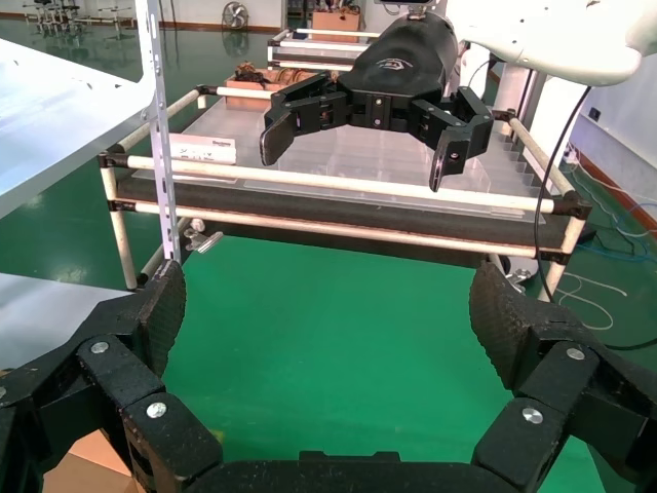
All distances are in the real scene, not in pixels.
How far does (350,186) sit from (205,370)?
0.53 meters

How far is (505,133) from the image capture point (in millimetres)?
1475

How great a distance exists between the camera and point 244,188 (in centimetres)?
104.9

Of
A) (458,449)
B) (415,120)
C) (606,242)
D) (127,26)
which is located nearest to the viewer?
(415,120)

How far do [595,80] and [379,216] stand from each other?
1.746 feet

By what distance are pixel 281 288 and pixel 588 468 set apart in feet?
1.51

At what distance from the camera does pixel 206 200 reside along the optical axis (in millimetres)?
1030

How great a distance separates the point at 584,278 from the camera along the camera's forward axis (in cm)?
225.2

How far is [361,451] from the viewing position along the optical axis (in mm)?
498

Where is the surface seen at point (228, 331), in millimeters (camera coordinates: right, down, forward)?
(-144, 121, 631)

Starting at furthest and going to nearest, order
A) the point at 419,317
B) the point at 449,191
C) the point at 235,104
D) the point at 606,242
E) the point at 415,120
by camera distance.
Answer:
1. the point at 606,242
2. the point at 235,104
3. the point at 449,191
4. the point at 419,317
5. the point at 415,120

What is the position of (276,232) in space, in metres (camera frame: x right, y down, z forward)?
(-0.121, -0.032, 1.033)

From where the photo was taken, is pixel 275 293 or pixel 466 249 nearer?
pixel 275 293

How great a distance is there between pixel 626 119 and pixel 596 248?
3.670 ft

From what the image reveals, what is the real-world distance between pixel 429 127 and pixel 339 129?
3.692ft

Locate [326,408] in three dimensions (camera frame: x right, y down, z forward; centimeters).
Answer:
(-0.2, 19.8, 54.3)

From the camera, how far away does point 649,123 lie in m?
2.81

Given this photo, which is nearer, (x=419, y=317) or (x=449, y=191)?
(x=419, y=317)

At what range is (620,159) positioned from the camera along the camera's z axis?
9.919 feet

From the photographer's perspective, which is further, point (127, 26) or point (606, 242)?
point (127, 26)

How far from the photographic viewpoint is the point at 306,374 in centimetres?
58.1

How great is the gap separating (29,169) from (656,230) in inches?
119.90

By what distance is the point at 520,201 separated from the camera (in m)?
0.93
